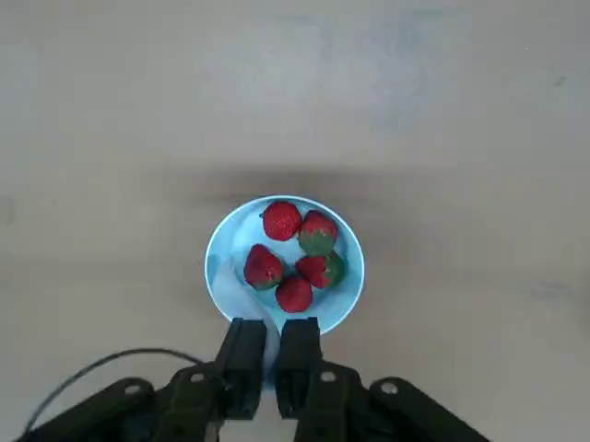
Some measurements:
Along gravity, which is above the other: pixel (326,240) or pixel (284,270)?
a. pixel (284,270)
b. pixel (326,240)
b

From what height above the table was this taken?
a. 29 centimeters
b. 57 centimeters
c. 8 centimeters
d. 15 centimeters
a

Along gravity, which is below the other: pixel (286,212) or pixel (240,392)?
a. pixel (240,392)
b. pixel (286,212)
b

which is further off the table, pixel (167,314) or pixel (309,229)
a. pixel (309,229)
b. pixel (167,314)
a

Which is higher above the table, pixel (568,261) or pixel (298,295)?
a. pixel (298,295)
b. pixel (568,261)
a

